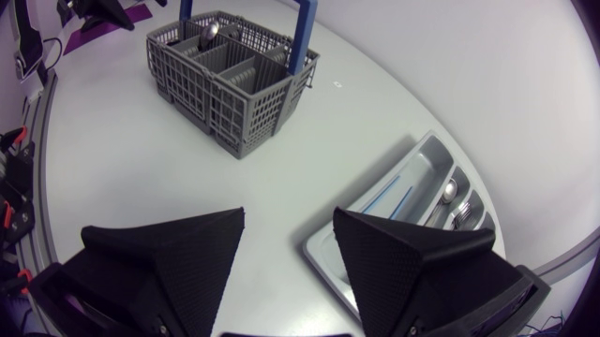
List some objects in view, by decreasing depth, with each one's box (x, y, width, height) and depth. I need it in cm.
1. metal spoon: [424, 178, 34, 49], 33.8 cm
2. gray cutlery tray: [304, 132, 192, 187], 33.8 cm
3. metal spoon: [200, 21, 19, 30], 24.9 cm
4. gray plastic cutlery basket: [146, 11, 173, 148], 19.6 cm

